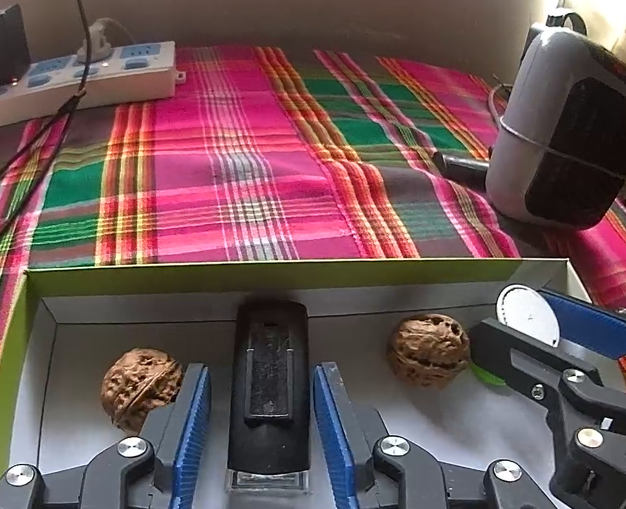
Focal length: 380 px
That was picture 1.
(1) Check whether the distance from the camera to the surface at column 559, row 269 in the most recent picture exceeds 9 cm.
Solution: yes
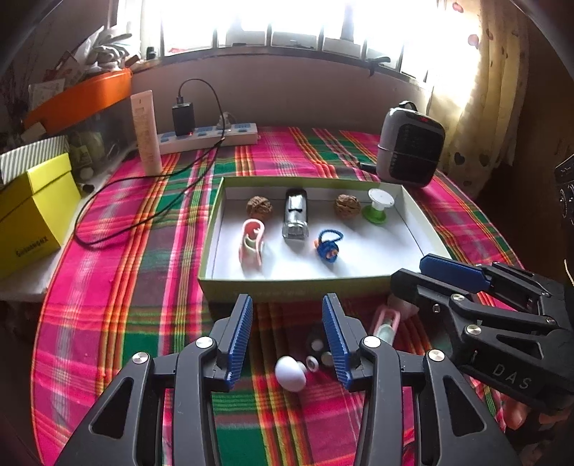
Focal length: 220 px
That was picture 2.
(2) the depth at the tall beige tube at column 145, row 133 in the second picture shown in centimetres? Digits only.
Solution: 25.9
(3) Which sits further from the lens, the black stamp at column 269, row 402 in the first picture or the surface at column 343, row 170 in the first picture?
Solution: surface at column 343, row 170 in the first picture
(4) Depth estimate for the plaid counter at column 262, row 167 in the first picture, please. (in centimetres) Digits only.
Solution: 21.4
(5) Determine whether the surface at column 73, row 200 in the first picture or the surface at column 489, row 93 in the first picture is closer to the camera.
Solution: surface at column 73, row 200 in the first picture
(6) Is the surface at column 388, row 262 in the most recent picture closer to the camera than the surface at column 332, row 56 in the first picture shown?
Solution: yes
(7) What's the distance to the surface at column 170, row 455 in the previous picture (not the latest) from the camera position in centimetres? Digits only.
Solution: 7.0
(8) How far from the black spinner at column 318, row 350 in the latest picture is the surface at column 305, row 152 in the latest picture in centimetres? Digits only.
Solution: 35.7
